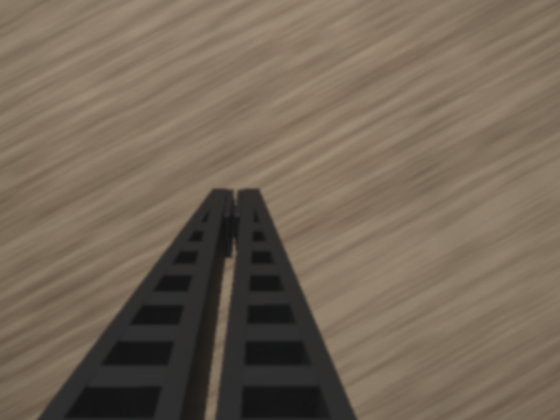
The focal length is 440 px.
**Tell me the distance between the camera and the spot at pixel (305, 102). I need it in centimeters. Digits only.**
21.4

**how far is the spot at pixel (5, 357) from the spot at pixel (400, 335) in real life
I need it in centimeters. Digits only.**
19.5

**Q: distance between the spot at pixel (305, 102) and the spot at pixel (505, 37), in centimeters? Digits only.**
10.7

**Say the depth of the spot at pixel (400, 335). I need it in centimeters. Digits only.**
23.5

**Let me check the distance from the spot at pixel (425, 104) to the spot at pixel (129, 90). I need it in centimeters. Digits only.**
14.9

